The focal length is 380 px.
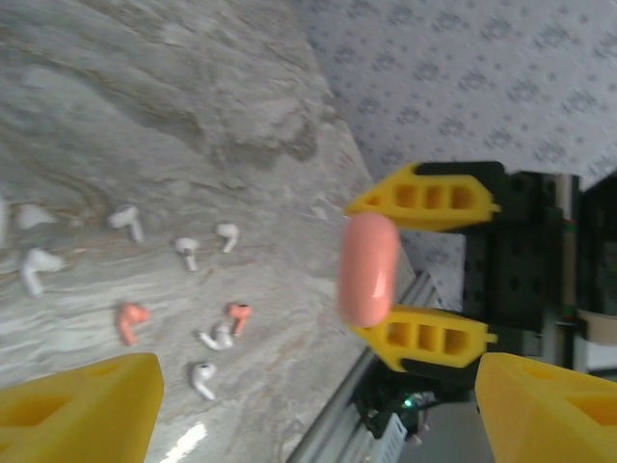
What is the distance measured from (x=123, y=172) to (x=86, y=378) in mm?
297

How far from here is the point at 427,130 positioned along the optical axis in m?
0.743

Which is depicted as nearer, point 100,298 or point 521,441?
point 521,441

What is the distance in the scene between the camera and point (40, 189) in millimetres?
277

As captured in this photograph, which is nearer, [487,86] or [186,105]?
[186,105]

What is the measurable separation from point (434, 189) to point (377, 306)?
6.3 cm

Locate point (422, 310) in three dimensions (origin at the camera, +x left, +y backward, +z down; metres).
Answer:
(-0.050, -0.171, 0.035)

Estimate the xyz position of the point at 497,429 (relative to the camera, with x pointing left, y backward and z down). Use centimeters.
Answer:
(-4.1, -8.2, 4.4)

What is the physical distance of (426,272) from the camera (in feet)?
2.695

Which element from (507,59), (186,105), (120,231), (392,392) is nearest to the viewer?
(120,231)

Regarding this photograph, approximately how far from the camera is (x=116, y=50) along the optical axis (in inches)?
14.62

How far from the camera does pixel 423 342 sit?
6.44 inches

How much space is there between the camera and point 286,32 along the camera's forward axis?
67.7 centimetres

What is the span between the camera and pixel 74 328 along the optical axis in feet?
0.867

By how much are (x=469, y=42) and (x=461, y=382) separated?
685 mm

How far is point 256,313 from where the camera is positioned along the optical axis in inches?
15.84

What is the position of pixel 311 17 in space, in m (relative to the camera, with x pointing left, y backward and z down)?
(0.003, -0.790, -0.450)

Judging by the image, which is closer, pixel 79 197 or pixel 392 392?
pixel 79 197

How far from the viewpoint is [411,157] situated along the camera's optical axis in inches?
30.44

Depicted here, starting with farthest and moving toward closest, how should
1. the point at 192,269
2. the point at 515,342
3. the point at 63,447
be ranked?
the point at 192,269, the point at 515,342, the point at 63,447

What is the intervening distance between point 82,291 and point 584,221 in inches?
12.28

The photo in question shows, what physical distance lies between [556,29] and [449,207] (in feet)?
2.087

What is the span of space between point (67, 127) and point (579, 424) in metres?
0.367
